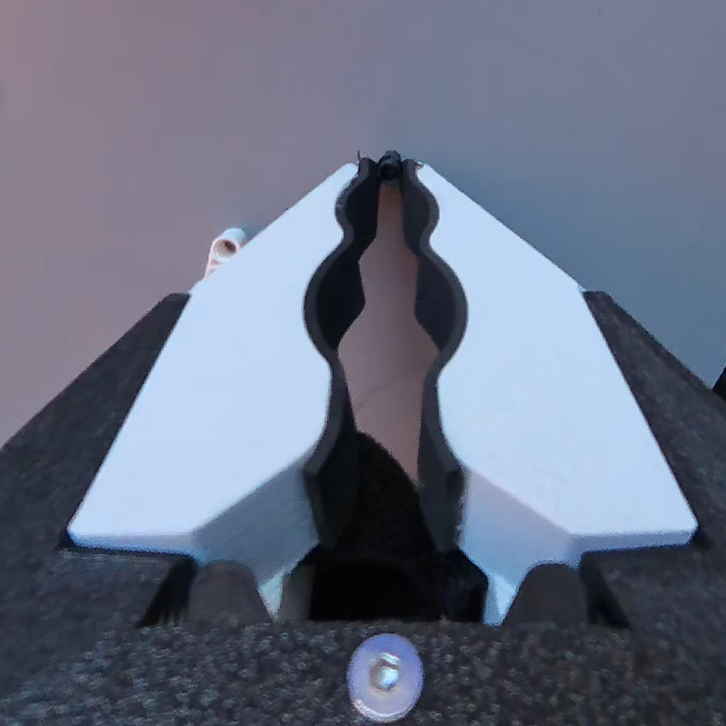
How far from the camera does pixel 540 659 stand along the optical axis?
0.056 m

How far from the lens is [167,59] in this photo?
0.140 meters

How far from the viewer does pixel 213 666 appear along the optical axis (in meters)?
0.057

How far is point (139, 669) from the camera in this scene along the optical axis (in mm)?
57

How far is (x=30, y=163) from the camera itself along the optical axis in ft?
0.510

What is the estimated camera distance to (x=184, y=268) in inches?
6.53

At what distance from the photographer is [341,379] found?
8.4 centimetres

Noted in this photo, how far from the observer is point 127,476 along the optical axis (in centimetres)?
7.5

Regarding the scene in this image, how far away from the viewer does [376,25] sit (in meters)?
0.132

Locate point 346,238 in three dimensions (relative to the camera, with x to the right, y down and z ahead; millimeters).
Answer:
(-3, -23, 106)

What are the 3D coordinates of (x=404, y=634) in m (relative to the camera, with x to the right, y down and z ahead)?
(0.004, 0.021, 0.058)
